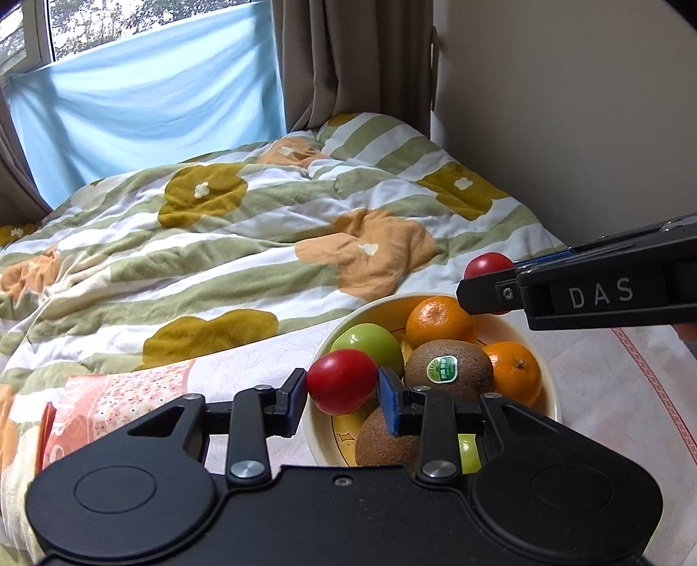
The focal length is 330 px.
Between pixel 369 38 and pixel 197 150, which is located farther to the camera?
pixel 197 150

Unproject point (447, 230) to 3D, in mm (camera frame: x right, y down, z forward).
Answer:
(230, -159, 681)

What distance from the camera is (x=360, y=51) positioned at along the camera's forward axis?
870 mm

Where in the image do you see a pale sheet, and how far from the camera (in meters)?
(610, 392), 0.237 meters

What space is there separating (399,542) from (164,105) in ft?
4.729

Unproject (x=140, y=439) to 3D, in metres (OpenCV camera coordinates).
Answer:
(-0.050, 0.034, 0.064)

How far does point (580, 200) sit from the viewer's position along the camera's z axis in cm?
71.0

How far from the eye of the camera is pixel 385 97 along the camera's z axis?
110.6cm

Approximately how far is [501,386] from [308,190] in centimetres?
64.1

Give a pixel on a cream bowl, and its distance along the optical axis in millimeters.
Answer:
(550, 394), 213 millimeters

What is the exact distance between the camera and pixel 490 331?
0.881 ft

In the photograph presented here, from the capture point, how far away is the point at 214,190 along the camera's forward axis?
74.7 centimetres

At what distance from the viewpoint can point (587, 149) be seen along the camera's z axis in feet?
2.036

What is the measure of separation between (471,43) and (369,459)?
1273mm

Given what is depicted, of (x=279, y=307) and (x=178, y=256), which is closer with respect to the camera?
(x=279, y=307)

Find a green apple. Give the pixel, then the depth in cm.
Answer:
(370, 342), 22.7 cm

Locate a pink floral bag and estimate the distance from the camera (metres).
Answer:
(109, 405), 0.241 metres

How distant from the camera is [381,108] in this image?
3.704ft

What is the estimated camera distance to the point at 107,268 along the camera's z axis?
1.959 feet

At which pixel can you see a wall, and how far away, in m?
[566, 109], 0.623 m

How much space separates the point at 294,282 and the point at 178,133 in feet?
3.321

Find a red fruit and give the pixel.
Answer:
[342, 381]
